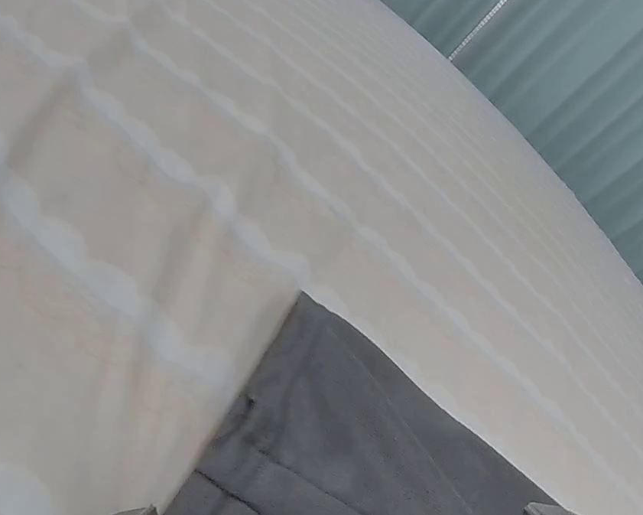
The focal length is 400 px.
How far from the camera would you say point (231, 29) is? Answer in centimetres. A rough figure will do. 37 cm
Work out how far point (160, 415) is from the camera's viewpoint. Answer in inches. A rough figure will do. 5 in
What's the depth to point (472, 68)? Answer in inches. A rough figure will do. 57 in
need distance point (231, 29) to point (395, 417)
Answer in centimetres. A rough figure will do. 38 cm
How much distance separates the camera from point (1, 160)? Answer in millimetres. 147 mm
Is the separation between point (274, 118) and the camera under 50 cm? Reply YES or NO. YES
